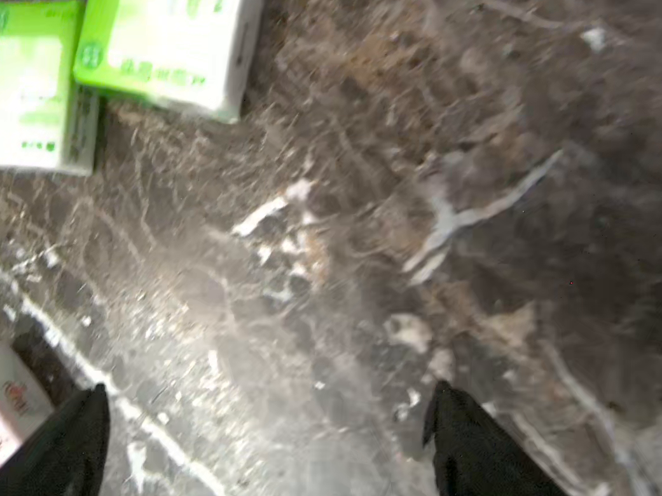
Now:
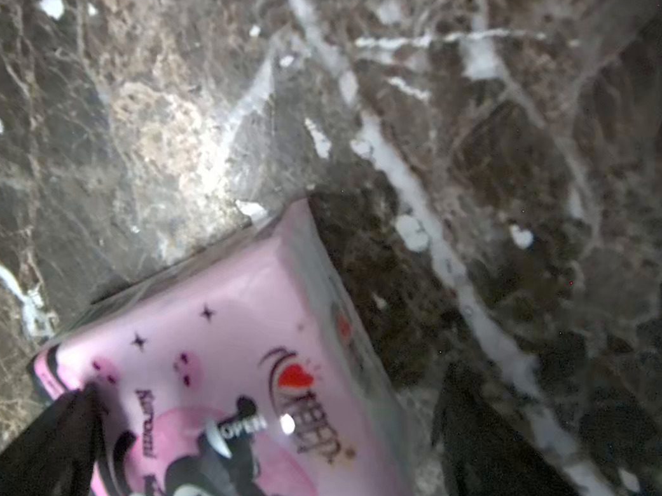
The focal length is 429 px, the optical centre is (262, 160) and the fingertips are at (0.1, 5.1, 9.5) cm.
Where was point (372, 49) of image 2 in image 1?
[18, 269]
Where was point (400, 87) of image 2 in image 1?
[31, 279]
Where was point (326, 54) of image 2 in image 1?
[4, 277]
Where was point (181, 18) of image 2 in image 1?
out of view
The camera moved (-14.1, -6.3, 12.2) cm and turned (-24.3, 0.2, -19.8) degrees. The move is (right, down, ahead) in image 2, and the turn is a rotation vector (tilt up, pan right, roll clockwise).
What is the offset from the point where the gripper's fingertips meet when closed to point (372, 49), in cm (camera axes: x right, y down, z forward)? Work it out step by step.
Same point in image 1: (18, 269)
Lens distortion: small
With the camera's turn undone = (18, 269) rotated by (24.3, -0.2, 19.8) degrees = (19, -5)
Parallax in x = 19 - 372 = -353 px
Pixels from centre = 19 - 262 = -243 px
Depth = (focal length * move right - pixels from centre * move ahead) / parallax = (429 * (-14.1) - (-243) * 12.2) / (-353) = (-6048.9 - (-2964.6)) / (-353) = -3084.3 / (-353) = 8.7 cm
Right of the camera ~ 2.3 cm
Down from the camera ~ -2.1 cm
From the fingertips = (right, down, depth) - fingertips = (2.3, -2.1, 8.7) - (0.1, 5.1, 9.5) = (2.2, -7.2, -0.8) cm
Between the fingers? no
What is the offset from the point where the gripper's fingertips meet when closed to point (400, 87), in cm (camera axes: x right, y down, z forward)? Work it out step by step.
Same point in image 1: (31, 279)
Lens distortion: small
With the camera's turn undone = (31, 279) rotated by (24.3, -0.2, 19.8) degrees = (31, 10)
Parallax in x = 31 - 400 = -369 px
Pixels from centre = 31 - 262 = -231 px
Depth = (focal length * move right - pixels from centre * move ahead) / parallax = (429 * (-14.1) - (-231) * 12.2) / (-369) = (-6048.9 - (-2818.2)) / (-369) = -3230.7 / (-369) = 8.8 cm
Right of the camera = (x - centre x) * depth / focal length = (400 - 262) * 8.8 / 429 = 2.8 cm
Down from the camera = (y - centre y) * depth / focal length = (87 - 160) * 8.8 / 429 = -1.5 cm
From the fingertips = (right, down, depth) - fingertips = (2.8, -1.5, 8.8) - (0.1, 5.1, 9.5) = (2.7, -6.6, -0.7) cm
Between the fingers? no
